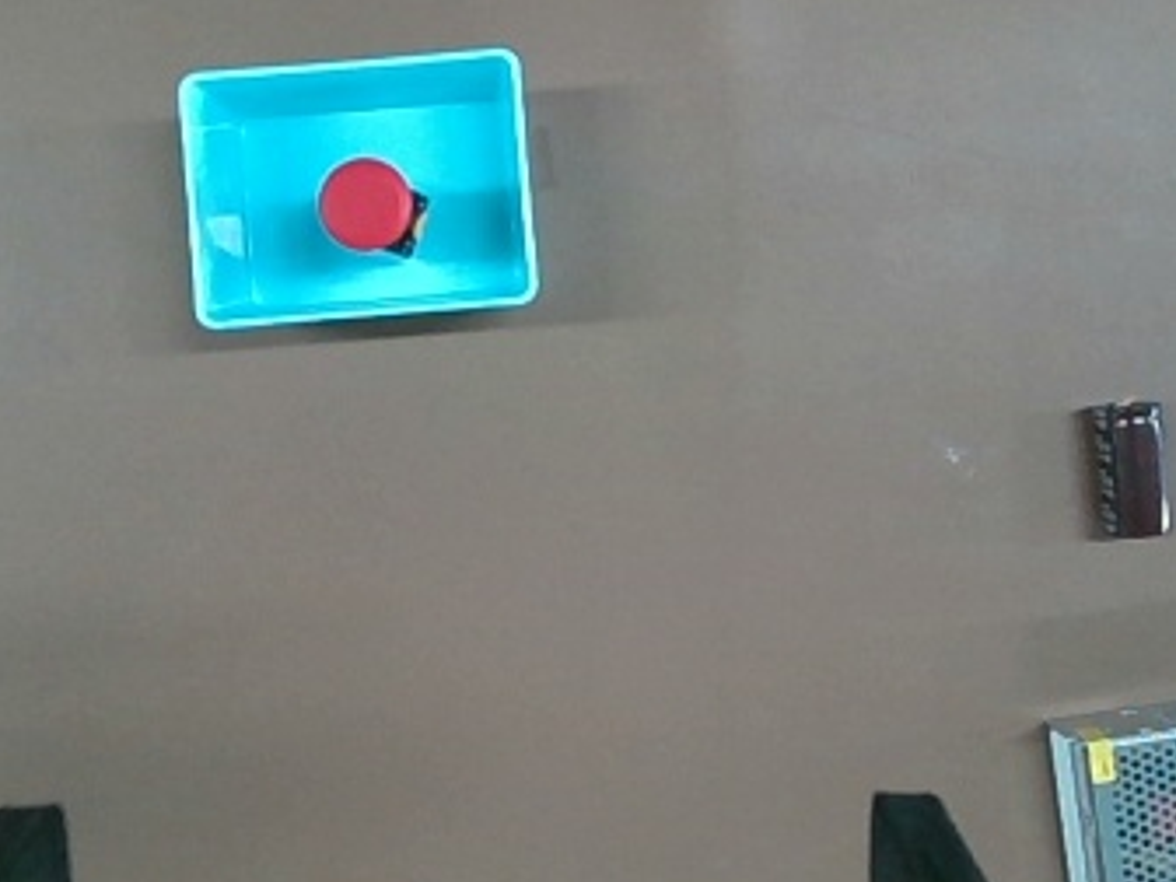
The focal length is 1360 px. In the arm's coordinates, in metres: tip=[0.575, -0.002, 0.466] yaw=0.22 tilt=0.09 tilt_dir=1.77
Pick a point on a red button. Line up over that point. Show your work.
Red button: pixel (362, 197)
Spot straight below the gripper: (544, 459)
Error right in the picture ≈ -0.071 m
Error up in the picture ≈ 0.116 m
Picture right, in the arm's axes = (cos(yaw), sin(yaw)) = (cos(0.22), sin(0.22)) = (0.976, 0.218)
Picture up, in the arm's axes = (-sin(yaw), cos(yaw)) = (-0.218, 0.976)
Move = error right × picture right + error up × picture up = -0.071 × (0.976, 0.218) + 0.116 × (-0.218, 0.976) = (-0.095, 0.098) m
New position = tip + move = (0.575, -0.002) + (-0.095, 0.098) = (0.480, 0.096) m
Length of the move = √((-0.095)² + 0.098²) = 0.136 m
Lined up already (within 0.02 m)? 0.136 ≥ 0.02, so no
